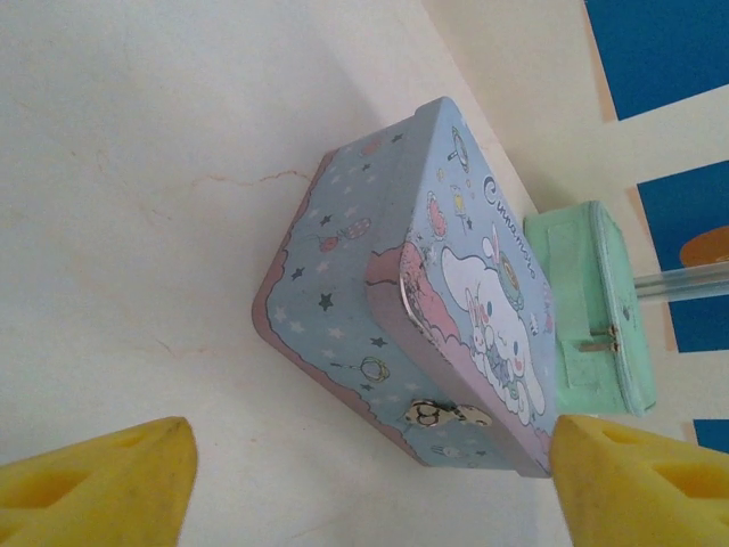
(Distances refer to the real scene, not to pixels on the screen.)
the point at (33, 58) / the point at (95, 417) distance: 11 cm
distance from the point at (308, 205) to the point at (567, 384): 41 cm
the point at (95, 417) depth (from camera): 13 cm
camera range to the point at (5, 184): 13 cm
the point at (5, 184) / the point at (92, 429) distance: 7 cm
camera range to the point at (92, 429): 13 cm
